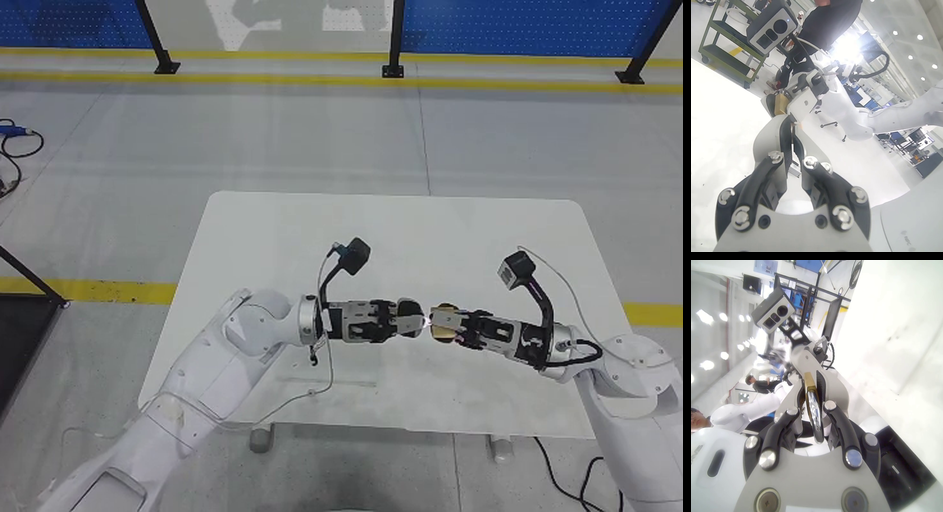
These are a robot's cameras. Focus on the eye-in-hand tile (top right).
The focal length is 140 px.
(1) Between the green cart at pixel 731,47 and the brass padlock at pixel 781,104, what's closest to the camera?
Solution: the brass padlock
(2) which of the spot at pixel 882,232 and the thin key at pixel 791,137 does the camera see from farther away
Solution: the spot at pixel 882,232
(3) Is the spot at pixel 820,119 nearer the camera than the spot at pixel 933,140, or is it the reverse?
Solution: the spot at pixel 820,119
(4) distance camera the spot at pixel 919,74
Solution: 552 centimetres
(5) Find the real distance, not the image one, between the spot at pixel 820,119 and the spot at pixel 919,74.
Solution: 502 centimetres
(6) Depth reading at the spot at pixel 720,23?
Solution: 127 centimetres
